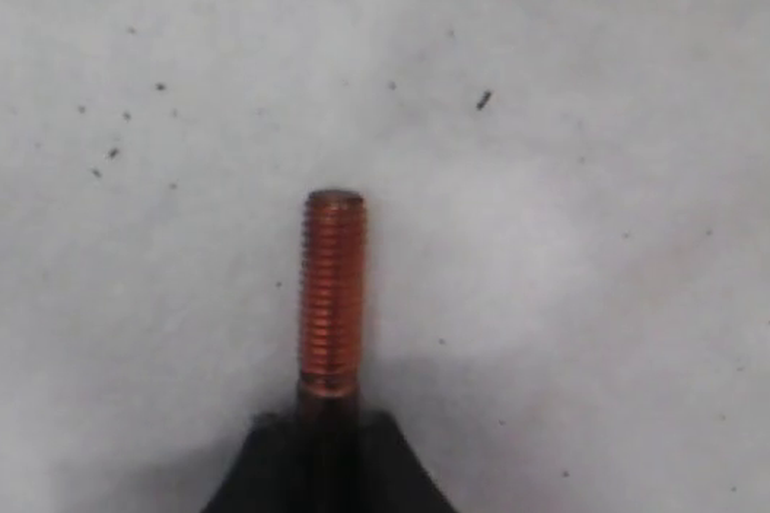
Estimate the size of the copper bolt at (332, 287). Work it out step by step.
Physical size ≈ 3.1 cm
Edge pixels: (328, 397), (336, 190)
Size in the image = √((336 − 328)² + (397 − 190)²) = 207 px
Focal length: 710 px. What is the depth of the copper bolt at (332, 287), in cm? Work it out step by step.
Distance from the camera = focal length × physical size ÷ size in the image = 710 × 3.1 ÷ 207 = 10.6 cm
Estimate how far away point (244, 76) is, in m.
0.104
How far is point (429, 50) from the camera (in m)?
0.102
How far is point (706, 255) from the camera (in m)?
0.112
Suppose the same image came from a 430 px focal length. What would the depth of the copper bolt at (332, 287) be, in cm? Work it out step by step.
Distance from the camera = focal length × physical size ÷ size in the image = 430 × 3.1 ÷ 207 = 6.4 cm
